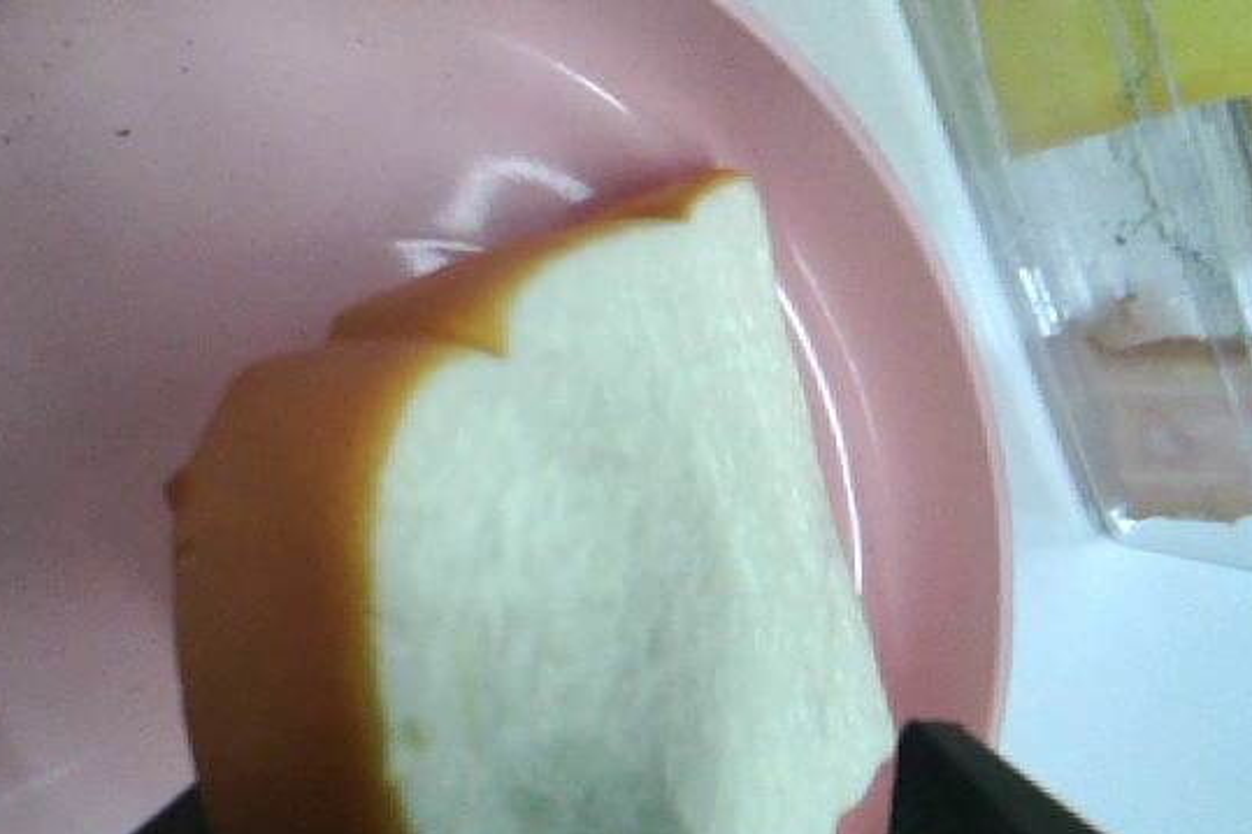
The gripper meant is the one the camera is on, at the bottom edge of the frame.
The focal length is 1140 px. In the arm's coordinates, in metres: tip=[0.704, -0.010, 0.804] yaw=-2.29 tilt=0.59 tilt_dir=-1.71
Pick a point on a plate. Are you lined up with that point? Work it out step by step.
Plate: pixel (126, 198)
Going straight down, the gripper lands at: (380, 687)
Offset right in the picture ≈ -0.037 m
Offset up in the picture ≈ 0.070 m
Picture right, in the arm's axes = (cos(yaw), sin(yaw)) = (cos(-2.29), sin(-2.29)) = (-0.659, -0.752)
Picture up, in the arm's axes = (-sin(yaw), cos(yaw)) = (0.752, -0.659)
Move = offset right · picture right + offset up · picture up = -0.037 · (-0.659, -0.752) + 0.070 · (0.752, -0.659) = (0.077, -0.018) m
Target = tip + move = (0.704, -0.010) + (0.077, -0.018) = (0.781, -0.028) m
Distance to move = √(0.077² + (-0.018)²) = 0.079 m
Lined up (within 0.02 m)? 0.079 ≥ 0.02, so no
